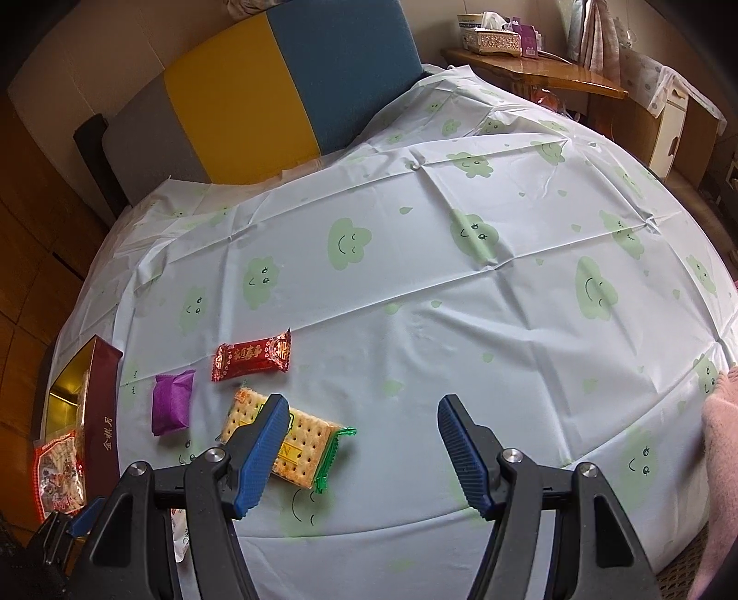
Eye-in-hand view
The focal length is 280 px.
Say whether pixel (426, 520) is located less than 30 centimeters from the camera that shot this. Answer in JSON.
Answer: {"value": true}
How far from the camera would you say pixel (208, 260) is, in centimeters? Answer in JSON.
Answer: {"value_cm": 32.0}
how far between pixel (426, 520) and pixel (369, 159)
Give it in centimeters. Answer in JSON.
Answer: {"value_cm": 39.5}
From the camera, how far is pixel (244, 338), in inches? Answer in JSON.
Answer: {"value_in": 9.8}
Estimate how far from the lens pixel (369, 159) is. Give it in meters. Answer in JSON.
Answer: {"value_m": 0.337}
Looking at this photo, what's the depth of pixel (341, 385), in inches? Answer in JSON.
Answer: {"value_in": 8.1}
